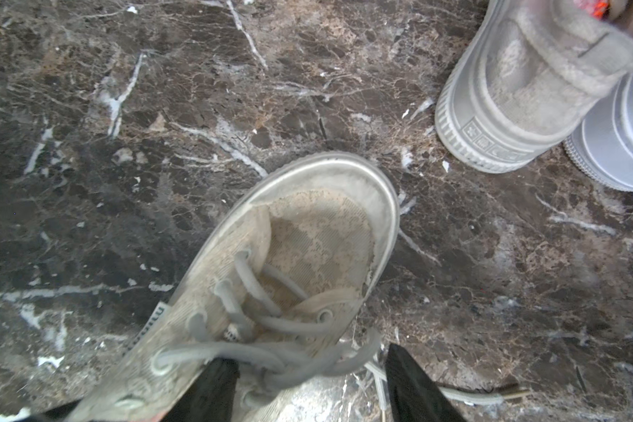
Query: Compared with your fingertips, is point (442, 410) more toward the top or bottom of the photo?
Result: bottom
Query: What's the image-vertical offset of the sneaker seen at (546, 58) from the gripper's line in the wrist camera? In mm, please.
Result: up: 102
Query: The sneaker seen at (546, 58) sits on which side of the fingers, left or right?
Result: right
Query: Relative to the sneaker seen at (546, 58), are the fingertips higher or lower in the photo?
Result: lower
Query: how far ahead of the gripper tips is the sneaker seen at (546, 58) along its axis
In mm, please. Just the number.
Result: 79
